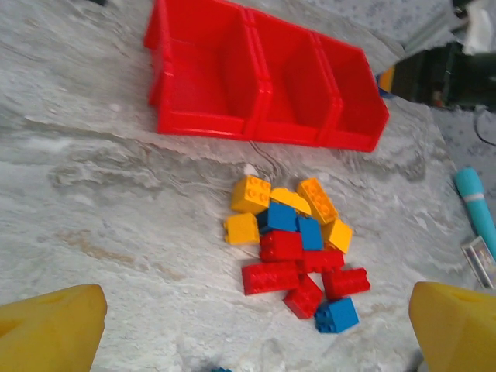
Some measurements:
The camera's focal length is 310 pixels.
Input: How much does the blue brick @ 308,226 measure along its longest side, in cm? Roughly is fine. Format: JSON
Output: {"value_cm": 4}
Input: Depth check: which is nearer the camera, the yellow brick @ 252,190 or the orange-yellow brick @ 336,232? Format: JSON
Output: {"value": "yellow brick"}
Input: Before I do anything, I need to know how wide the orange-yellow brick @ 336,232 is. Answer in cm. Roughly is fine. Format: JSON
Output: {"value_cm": 4}
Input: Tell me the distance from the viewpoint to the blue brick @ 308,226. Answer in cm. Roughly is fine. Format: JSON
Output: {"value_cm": 38}
